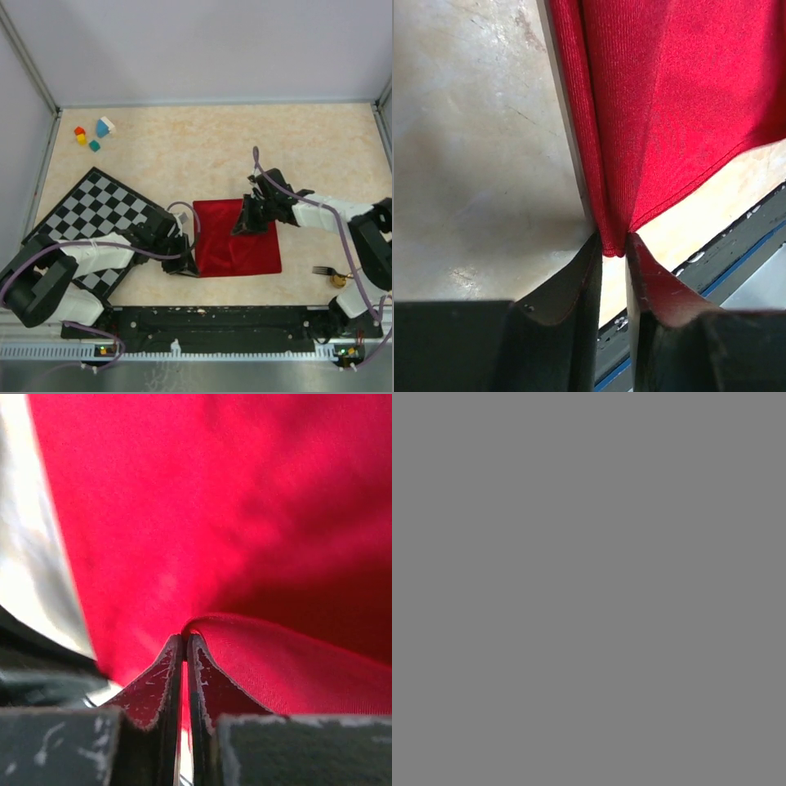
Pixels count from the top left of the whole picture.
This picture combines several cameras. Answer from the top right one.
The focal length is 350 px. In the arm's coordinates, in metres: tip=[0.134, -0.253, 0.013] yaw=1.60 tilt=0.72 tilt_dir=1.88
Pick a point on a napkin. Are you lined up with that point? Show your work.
Napkin: pixel (685, 90)
Spot straight below the gripper: (613, 241)
Offset right in the image ≈ 0.039 m
Offset up in the image ≈ 0.055 m
Image right, in the arm's axes = (cos(yaw), sin(yaw)) = (cos(1.60), sin(1.60)) = (-0.029, 1.000)
Image up, in the arm's axes = (-sin(yaw), cos(yaw)) = (-1.000, -0.029)
Move = offset right × image right + offset up × image up = 0.039 × (-0.029, 1.000) + 0.055 × (-1.000, -0.029) = (-0.056, 0.037) m
Target = tip + move = (0.134, -0.253) + (-0.056, 0.037) = (0.078, -0.216) m
Distance to move = √((-0.056)² + 0.037²) = 0.067 m
Lined up (within 0.02 m)? 0.067 ≥ 0.02, so no
